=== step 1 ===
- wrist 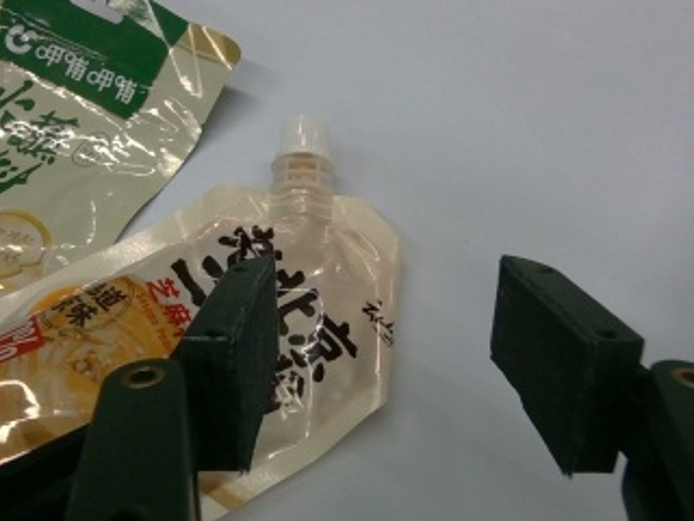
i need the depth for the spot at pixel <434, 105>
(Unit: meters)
Its depth is about 0.204 metres.
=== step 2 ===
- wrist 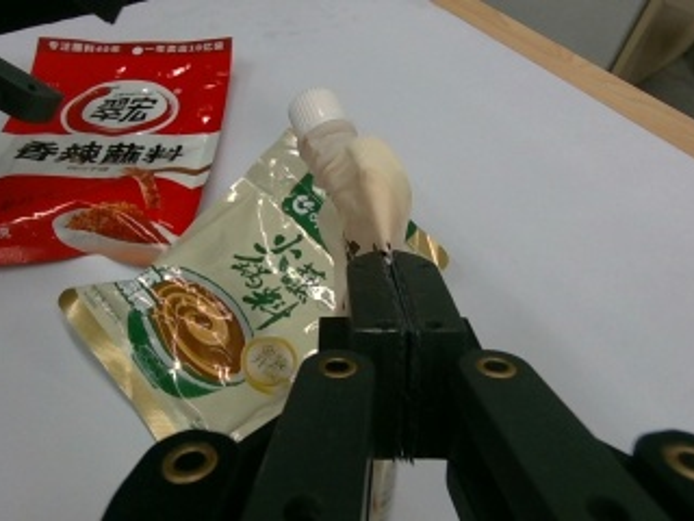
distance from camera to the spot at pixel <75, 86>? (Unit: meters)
Around 0.366 metres.
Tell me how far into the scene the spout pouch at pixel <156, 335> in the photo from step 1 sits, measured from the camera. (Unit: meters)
Somewhere near 0.141 metres.
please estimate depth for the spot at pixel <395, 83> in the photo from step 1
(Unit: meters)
Somewhere near 0.212 metres.
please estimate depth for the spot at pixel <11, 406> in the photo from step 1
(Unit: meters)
That's 0.129 metres.
